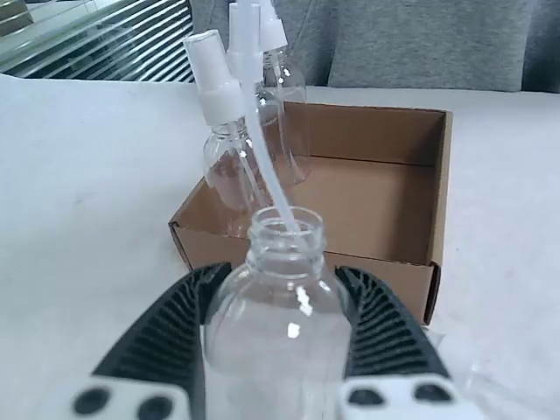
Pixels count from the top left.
In camera coordinates, point (31, 162) has a depth of 40.5 cm.
Of the two, point (304, 353) and the box seen at (385, 131), the one nearest the camera is point (304, 353).
The camera's distance to point (14, 130) is greater than its distance to point (486, 104) by 7.2 cm.
The 3D distance between the box seen at (385, 131) and point (424, 143) comes to 3.2 cm.
Taking point (424, 143) as the reference, point (62, 136) is farther away by 12.6 cm.
